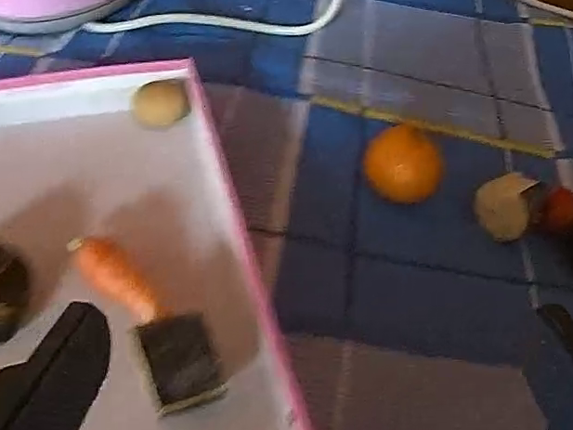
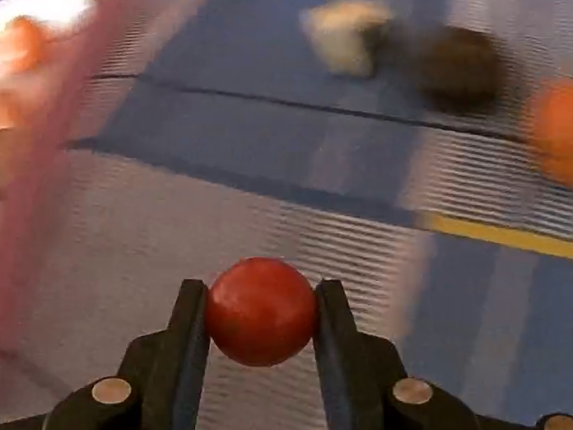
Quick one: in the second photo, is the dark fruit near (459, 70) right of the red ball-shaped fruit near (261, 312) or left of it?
Right.
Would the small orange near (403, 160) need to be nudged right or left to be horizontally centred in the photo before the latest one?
Left.
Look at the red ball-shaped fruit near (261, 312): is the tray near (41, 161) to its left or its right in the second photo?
Left.
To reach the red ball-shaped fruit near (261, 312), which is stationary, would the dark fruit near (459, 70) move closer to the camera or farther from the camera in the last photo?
Closer.
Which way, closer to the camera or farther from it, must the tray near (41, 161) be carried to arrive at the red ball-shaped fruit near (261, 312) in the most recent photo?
Closer.
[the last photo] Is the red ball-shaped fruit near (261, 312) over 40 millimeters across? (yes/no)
No.
